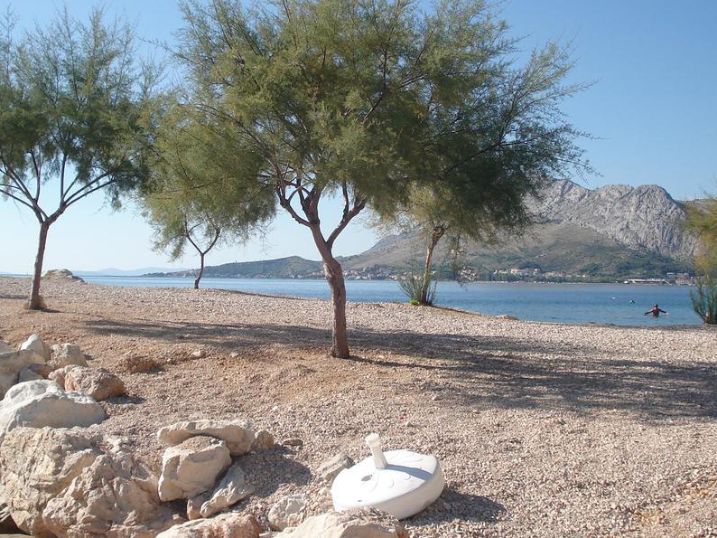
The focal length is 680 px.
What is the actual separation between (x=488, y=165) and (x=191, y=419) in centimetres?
574

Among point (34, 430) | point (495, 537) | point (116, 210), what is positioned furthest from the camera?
point (116, 210)

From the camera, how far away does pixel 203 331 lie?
1286 centimetres

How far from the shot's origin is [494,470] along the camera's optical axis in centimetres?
553

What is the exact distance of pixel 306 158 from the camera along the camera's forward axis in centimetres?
947

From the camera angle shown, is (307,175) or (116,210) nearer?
(307,175)

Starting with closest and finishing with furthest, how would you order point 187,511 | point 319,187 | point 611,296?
point 187,511 → point 319,187 → point 611,296

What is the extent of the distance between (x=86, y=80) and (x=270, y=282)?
50287mm

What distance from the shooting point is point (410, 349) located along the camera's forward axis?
1153cm

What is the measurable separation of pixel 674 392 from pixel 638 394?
0.49 m

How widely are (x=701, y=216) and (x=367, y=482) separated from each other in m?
20.2

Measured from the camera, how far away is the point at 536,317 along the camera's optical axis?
25.3m

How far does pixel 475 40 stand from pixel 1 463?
26.6 feet

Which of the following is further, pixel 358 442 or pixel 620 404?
pixel 620 404

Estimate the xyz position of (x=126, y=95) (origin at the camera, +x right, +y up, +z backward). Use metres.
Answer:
(-5.07, 3.79, -14.62)

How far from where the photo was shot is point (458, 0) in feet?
32.7

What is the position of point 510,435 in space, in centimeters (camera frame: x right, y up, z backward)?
(142, -155, -650)

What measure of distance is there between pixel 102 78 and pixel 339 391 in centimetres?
996

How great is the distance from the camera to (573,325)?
1646cm

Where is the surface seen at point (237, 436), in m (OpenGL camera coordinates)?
(-1.07, -1.48, -6.09)

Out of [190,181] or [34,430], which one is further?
[190,181]

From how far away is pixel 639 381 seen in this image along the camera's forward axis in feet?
30.2

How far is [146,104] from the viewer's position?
1100 cm
